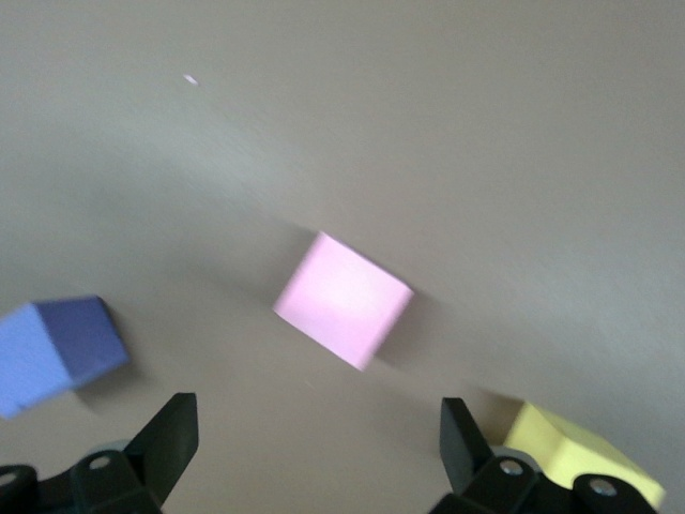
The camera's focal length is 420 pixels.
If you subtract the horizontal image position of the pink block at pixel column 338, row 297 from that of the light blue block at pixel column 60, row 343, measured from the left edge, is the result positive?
No
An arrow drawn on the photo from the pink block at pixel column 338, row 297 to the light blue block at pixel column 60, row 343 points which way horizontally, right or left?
Left
